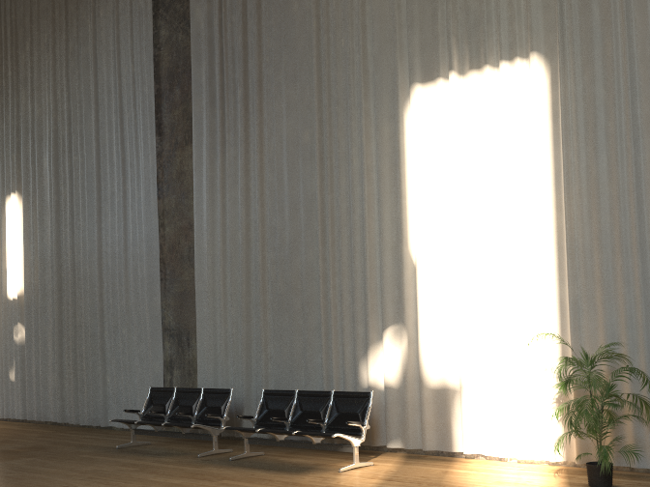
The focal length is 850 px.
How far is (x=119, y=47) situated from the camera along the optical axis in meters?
14.6

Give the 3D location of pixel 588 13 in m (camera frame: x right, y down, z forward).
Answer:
(2.70, -2.36, 8.81)

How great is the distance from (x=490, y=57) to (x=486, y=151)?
41.3 inches

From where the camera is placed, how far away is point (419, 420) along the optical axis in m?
10.0

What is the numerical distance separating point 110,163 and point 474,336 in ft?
25.2

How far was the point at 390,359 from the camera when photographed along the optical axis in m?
10.2

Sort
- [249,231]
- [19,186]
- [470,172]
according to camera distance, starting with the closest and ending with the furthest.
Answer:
[470,172]
[249,231]
[19,186]

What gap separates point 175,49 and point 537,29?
21.5 feet

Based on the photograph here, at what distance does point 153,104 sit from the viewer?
45.6 feet

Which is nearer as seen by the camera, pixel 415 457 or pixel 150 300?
pixel 415 457

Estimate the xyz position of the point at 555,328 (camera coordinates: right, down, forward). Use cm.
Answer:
(243, 89, 883)

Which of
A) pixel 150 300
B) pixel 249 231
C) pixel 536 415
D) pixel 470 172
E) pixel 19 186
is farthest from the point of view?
pixel 19 186

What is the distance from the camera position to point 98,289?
14523mm

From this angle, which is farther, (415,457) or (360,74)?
(360,74)

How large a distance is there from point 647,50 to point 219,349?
7192mm

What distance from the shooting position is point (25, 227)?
53.7 feet

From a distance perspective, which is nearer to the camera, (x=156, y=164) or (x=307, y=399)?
(x=307, y=399)

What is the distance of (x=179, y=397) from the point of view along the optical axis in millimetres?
11800

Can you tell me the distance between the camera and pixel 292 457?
33.7 ft

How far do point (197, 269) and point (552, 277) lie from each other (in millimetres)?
5846

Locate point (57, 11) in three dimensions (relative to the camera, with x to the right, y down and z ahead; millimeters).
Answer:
(-4822, -4179, 15993)

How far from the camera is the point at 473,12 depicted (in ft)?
32.2

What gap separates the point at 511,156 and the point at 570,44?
4.21 feet
